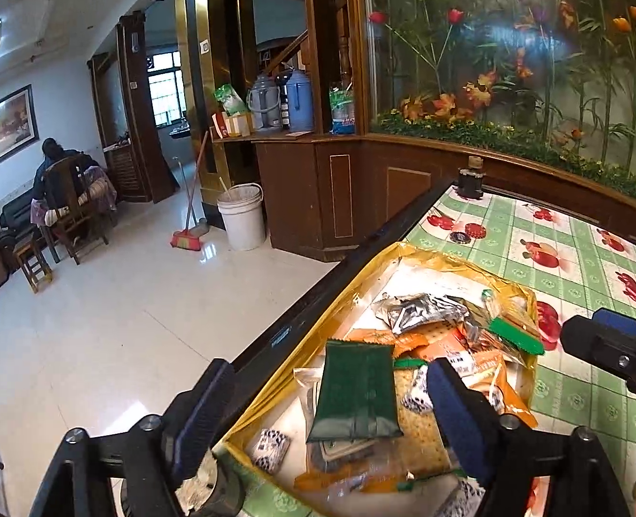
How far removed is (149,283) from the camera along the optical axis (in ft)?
5.781

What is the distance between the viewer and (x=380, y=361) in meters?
0.185

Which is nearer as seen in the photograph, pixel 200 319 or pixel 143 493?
pixel 143 493

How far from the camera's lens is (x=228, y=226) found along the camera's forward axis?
6.284ft

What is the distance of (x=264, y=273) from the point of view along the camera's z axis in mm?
1725

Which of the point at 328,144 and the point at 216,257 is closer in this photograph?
the point at 328,144

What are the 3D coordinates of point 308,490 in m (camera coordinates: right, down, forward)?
(-0.009, 0.160, 0.157)

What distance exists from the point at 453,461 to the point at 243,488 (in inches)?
5.95

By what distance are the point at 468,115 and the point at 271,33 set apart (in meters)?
4.514

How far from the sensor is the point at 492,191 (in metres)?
0.617

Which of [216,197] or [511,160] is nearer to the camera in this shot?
[511,160]

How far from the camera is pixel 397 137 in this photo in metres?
1.279

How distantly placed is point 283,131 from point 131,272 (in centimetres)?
150.0

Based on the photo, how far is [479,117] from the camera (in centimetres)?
107.2

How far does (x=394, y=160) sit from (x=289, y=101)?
2.212 ft

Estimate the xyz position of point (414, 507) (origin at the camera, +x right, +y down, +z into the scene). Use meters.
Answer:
(0.065, 0.170, 0.141)

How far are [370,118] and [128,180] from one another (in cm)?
341.5

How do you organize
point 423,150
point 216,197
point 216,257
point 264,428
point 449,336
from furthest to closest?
point 216,197
point 216,257
point 423,150
point 449,336
point 264,428

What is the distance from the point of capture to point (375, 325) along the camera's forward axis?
0.967 ft

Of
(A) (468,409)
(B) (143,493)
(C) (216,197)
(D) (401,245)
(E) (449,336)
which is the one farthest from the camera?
(C) (216,197)

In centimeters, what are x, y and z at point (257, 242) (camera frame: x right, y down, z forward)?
(-40.7, -11.0, 197.8)

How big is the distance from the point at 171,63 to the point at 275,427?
581.1 centimetres

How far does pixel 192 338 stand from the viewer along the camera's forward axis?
132.3cm
